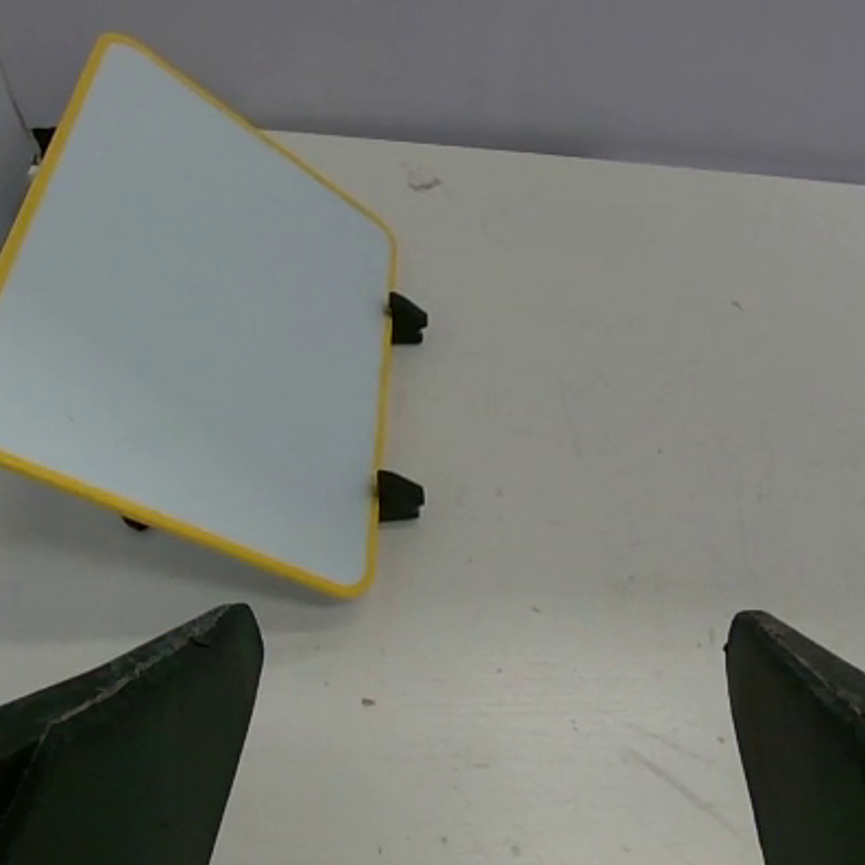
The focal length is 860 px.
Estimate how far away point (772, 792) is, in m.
0.120
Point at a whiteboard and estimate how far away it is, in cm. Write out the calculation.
Position in the image: (175, 354)
Edge pixels: (14, 232), (384, 381)
Apparent size = √((384 − 14)² + (381 − 232)²) = 399 px
Actual size ≈ 21.0 cm
Distance from the camera = focal length × actual size / apparent size = 860 × 21.0 / 399 = 45.3 cm
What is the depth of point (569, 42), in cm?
65.3
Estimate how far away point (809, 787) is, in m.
0.105
